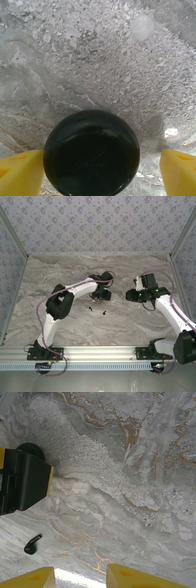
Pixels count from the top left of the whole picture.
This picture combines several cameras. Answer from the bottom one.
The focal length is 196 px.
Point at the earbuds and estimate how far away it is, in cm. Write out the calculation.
Pixel: (32, 544)
Opposite edges: (27, 553), (39, 533)
Size in the image = √((39 − 27)² + (553 − 533)²) = 23 px
True size ≈ 3.2 cm
Depth = focal length × true size ÷ size in the image = 196 × 3.2 ÷ 23 = 27.3 cm
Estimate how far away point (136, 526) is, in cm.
21.4
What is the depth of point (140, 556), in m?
0.211
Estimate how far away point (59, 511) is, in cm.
25.8
